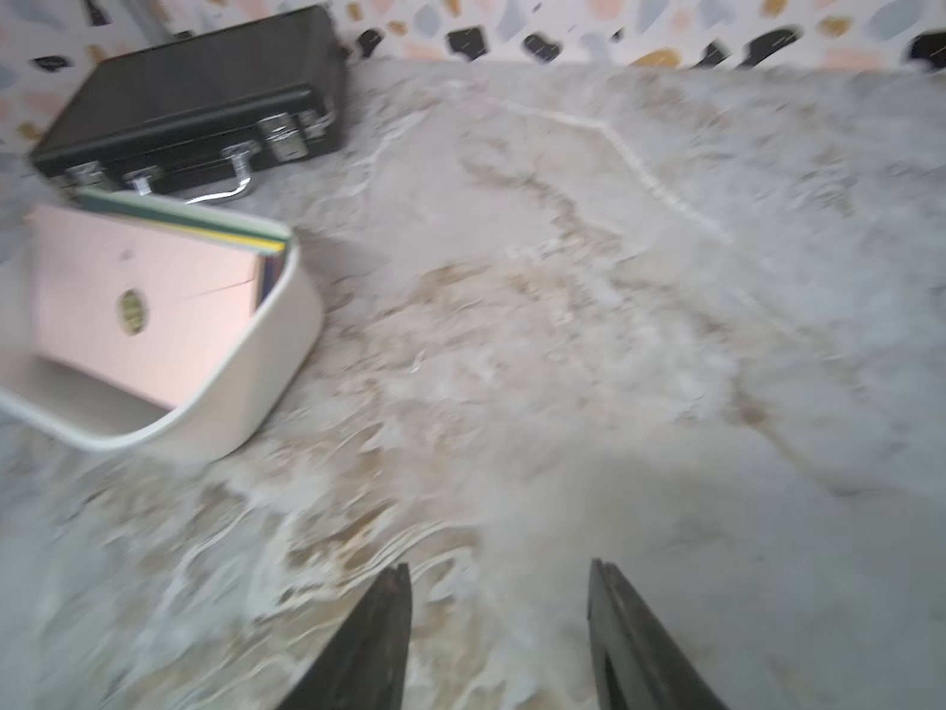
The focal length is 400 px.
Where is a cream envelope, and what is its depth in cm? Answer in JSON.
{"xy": [144, 307], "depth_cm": 28.9}
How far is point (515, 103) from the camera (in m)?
0.434
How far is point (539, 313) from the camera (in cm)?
29.2
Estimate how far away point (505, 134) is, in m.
0.408
